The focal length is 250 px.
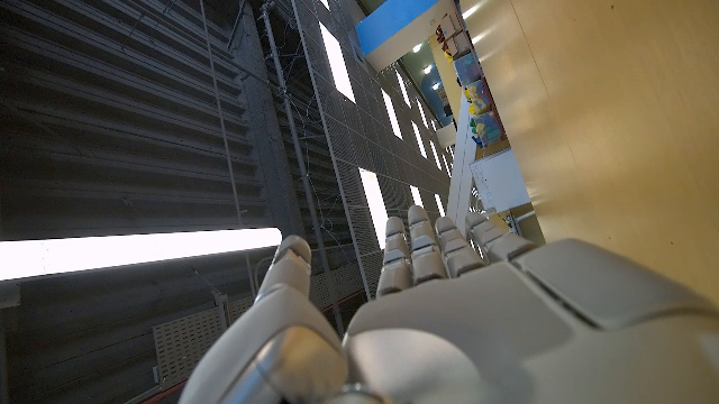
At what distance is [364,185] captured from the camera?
3450 millimetres

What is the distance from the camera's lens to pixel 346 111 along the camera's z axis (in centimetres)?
373.6

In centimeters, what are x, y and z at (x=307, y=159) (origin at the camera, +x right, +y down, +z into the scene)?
(-88.8, -83.7, 411.4)

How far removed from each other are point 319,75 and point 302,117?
1123 mm

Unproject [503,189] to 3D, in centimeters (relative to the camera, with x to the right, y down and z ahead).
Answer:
(238.5, -39.7, 415.6)

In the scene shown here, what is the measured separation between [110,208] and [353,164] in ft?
8.037

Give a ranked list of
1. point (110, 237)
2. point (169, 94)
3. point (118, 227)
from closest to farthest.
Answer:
point (110, 237)
point (118, 227)
point (169, 94)

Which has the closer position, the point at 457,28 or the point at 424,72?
the point at 457,28

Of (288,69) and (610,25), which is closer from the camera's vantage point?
(610,25)

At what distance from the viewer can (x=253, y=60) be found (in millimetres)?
3716

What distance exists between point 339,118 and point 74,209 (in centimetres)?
276.0

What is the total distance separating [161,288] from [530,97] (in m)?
2.895

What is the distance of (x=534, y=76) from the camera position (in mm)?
534

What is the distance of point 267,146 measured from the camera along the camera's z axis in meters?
3.462

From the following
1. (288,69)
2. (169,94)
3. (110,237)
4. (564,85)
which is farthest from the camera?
(288,69)

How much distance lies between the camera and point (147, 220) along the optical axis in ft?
7.603

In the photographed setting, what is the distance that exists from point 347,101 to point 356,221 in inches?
75.37

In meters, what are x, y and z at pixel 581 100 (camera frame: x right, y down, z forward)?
(0.320, -0.153, 0.361)

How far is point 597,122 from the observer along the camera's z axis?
341 mm

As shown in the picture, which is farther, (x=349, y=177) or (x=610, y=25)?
(x=349, y=177)

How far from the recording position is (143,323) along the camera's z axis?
82.25 inches

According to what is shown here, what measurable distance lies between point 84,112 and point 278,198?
1.846 meters

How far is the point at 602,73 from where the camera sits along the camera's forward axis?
0.950 feet
